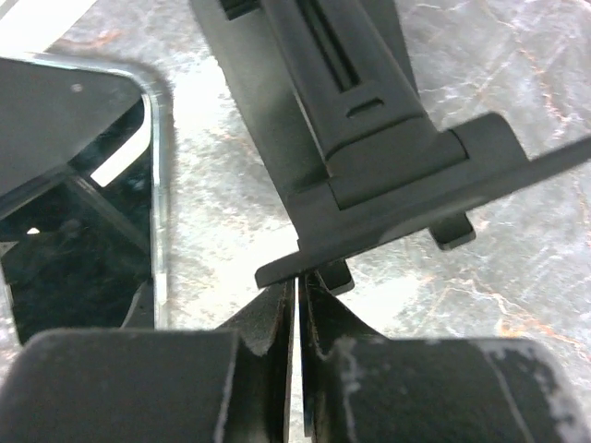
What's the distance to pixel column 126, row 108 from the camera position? About 0.140 m
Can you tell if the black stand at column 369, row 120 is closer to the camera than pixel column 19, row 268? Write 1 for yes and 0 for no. 1
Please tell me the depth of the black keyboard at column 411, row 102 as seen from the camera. Can't see any black keyboard
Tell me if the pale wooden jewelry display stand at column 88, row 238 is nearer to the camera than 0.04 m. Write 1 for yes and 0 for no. Can't see any pale wooden jewelry display stand
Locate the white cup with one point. No white cup visible
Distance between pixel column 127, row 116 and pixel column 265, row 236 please About 0.079 m
